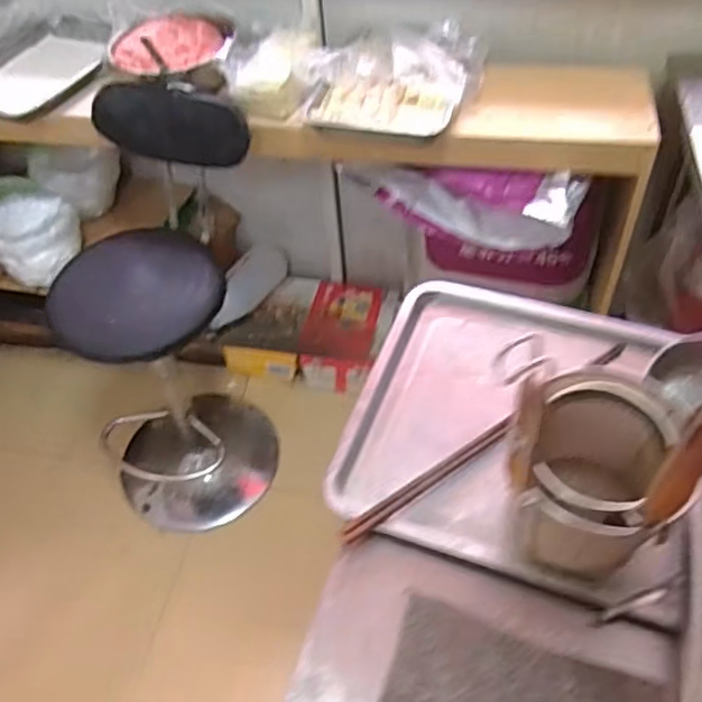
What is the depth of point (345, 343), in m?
1.807
